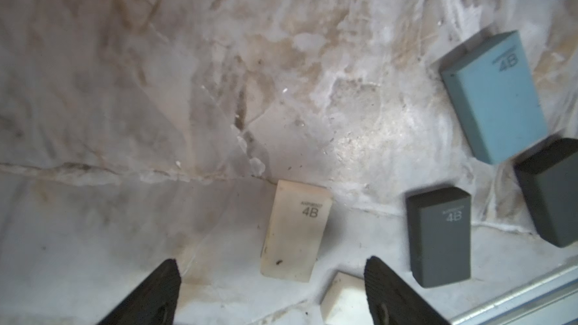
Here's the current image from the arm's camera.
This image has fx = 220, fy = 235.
Does reaching the blue eraser at pixel (495, 96) mean moving the hand left or right?
Options: left | right
Answer: right
left or right to line up w/ the small white rectangular eraser at pixel (297, 229)?
Options: right | left
Answer: right
How far is the dark grey eraser at pixel (438, 239) from the end effector fingertips?
Options: 124 mm | 77 mm | 201 mm
Answer: 77 mm
